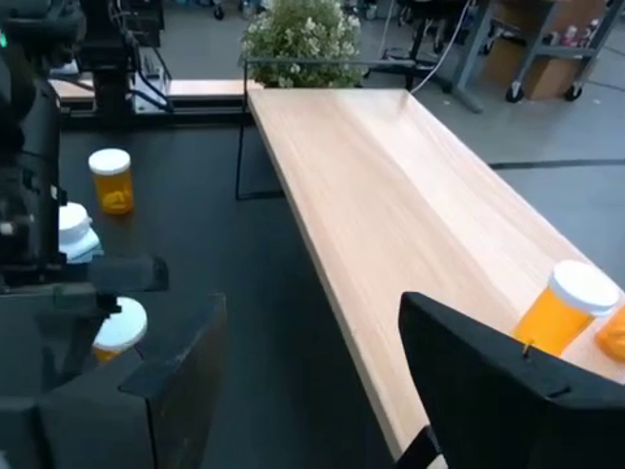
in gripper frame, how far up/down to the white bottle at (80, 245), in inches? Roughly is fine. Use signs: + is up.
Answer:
-3
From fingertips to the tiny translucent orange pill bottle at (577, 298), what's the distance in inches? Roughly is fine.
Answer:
6
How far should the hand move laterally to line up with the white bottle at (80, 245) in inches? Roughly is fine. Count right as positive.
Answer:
-7
